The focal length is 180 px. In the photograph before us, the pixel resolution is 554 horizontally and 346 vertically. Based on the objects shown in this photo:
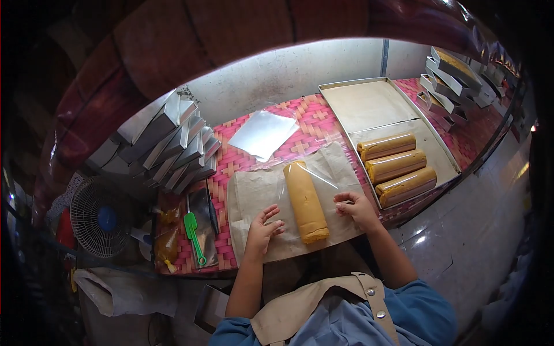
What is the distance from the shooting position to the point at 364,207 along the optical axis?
37.1 cm

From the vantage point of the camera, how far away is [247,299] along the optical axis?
319 mm

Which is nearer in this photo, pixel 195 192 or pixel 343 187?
pixel 343 187

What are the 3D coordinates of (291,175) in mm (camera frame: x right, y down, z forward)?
(50, 11, 495)

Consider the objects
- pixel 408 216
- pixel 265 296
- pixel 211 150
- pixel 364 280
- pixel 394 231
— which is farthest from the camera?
pixel 394 231

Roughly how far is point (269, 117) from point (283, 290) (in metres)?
0.652

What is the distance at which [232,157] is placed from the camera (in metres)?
0.660

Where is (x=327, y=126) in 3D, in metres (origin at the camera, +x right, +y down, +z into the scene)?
(0.203, -0.171, 0.633)

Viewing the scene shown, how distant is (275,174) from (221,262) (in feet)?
1.073

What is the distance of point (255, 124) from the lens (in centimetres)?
72.7

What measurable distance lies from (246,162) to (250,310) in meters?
0.474

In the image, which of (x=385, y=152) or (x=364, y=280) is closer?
(x=364, y=280)

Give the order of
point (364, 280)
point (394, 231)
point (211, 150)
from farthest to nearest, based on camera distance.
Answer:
point (394, 231) → point (211, 150) → point (364, 280)

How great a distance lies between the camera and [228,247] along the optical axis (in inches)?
18.94

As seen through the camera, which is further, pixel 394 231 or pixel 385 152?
pixel 394 231

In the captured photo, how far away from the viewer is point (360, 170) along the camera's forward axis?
529 millimetres

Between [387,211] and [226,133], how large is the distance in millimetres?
684

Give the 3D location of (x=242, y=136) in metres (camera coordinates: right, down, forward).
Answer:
(-0.128, -0.143, 0.704)

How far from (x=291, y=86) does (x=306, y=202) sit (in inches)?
22.58

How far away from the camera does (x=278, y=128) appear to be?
2.239 feet

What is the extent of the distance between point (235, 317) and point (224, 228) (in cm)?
28.1

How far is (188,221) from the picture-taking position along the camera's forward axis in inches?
21.63

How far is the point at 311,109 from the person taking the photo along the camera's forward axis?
2.287ft
